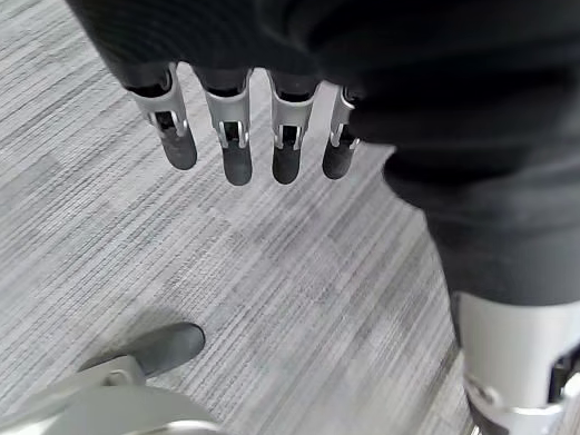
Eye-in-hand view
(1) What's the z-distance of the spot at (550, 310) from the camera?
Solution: 6.4 centimeters.
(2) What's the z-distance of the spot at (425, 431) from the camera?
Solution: 60.4 centimeters.
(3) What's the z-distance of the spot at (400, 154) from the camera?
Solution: 7.0 centimeters.
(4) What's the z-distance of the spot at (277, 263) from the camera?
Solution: 58.1 centimeters.
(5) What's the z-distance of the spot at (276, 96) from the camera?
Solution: 14.8 centimeters.
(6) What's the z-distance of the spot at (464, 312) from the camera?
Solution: 7.6 centimeters.
